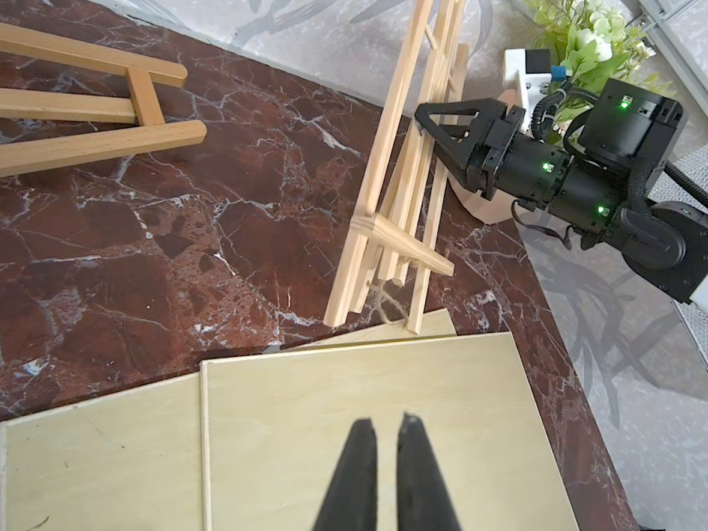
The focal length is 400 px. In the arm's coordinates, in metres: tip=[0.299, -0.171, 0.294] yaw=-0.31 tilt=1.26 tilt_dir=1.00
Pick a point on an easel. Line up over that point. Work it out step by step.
Easel: at (158, 134)
Spot straight below the gripper: (123, 523)
Offset right in the picture ≈ -0.078 m (measured parallel to the ground, though from here the point appears right of the landing spot)
Offset up in the picture ≈ 0.270 m
Picture right, in the arm's axes = (cos(yaw), sin(yaw)) = (cos(-0.31), sin(-0.31)) = (0.952, -0.305)
Picture up, in the arm's axes = (-sin(yaw), cos(yaw)) = (0.305, 0.952)
Move = offset right × picture right + offset up × picture up = -0.078 × (0.952, -0.305) + 0.270 × (0.305, 0.952) = (0.008, 0.281) m
Target = tip + move = (0.299, -0.171) + (0.008, 0.281) = (0.307, 0.110) m
Length of the move = √(0.008² + 0.281²) = 0.281 m
Lined up to begin with (within 0.02 m)? 0.281 ≥ 0.02, so no
